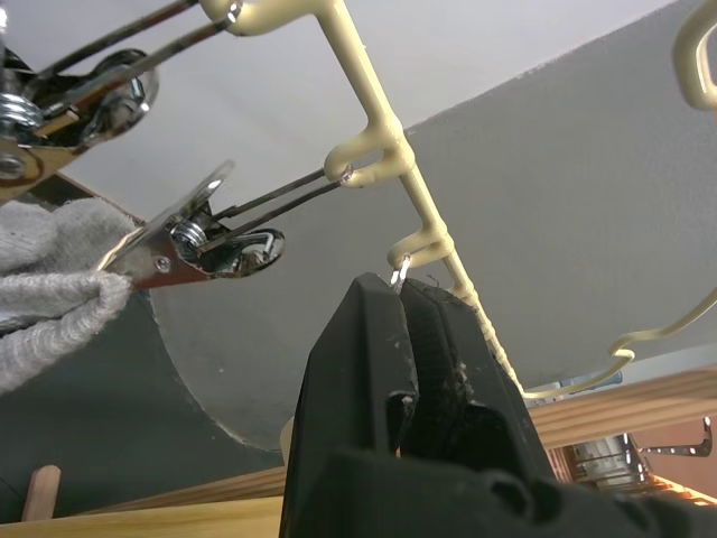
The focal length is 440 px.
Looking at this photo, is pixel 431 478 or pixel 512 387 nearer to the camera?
pixel 431 478

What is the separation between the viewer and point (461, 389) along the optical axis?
6.7 centimetres

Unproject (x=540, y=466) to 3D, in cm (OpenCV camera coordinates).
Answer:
(2.5, 2.7, 6.2)

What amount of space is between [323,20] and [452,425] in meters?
0.086

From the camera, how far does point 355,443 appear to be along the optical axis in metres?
0.061

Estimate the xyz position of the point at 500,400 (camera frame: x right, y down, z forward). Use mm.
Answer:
(20, 19, 66)

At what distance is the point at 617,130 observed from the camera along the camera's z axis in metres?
0.581

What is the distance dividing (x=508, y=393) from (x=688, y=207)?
60.9 centimetres

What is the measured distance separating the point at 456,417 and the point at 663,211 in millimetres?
614

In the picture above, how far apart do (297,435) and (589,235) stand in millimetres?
619

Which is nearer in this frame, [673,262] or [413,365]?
[413,365]

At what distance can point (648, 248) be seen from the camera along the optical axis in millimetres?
559

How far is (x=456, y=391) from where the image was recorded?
0.219ft

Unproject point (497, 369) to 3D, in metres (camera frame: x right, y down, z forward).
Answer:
(0.022, 0.016, 0.072)

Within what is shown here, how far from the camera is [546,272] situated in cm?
62.3

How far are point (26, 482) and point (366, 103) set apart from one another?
96.7 cm

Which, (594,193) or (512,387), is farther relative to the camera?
(594,193)

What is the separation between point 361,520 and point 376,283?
44mm

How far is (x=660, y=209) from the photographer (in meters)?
0.553

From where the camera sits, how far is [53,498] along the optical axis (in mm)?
774

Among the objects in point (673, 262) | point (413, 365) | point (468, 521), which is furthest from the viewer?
point (673, 262)

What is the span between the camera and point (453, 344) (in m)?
0.073

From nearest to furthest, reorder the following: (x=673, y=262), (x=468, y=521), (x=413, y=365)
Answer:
(x=468, y=521) → (x=413, y=365) → (x=673, y=262)
